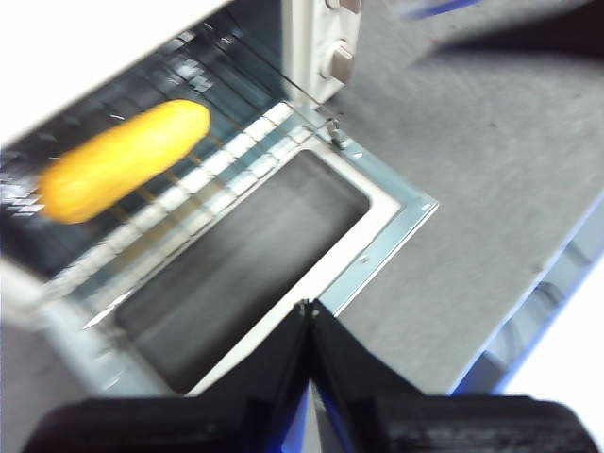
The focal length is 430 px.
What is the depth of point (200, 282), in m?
0.389
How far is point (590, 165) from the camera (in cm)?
45.3
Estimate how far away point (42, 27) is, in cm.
23.3
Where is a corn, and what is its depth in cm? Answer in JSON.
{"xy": [104, 169], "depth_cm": 28.7}
